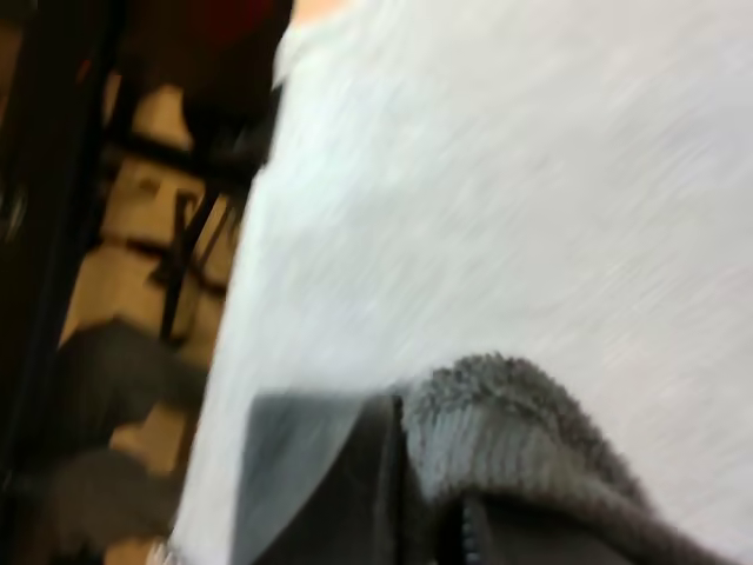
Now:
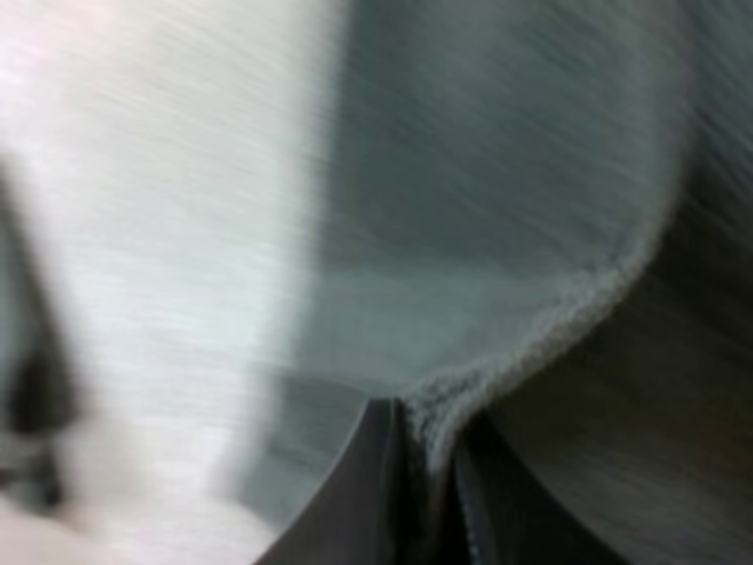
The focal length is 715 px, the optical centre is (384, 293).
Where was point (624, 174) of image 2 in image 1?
out of view
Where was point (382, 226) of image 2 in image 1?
out of view
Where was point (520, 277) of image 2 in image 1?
out of view
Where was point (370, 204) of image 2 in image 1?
out of view
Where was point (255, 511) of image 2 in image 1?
out of view
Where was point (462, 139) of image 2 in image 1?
out of view
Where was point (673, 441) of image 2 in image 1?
out of view
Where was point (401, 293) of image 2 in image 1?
out of view
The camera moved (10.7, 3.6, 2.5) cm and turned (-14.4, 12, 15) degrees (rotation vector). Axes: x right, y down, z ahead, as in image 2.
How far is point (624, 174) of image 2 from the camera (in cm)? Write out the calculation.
Same point in image 1: out of view, so can't triangulate
Depth by eye ~ 11.8 cm
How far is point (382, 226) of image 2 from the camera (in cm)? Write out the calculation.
Same point in image 1: out of view, so can't triangulate
Depth by eye ~ 15.0 cm
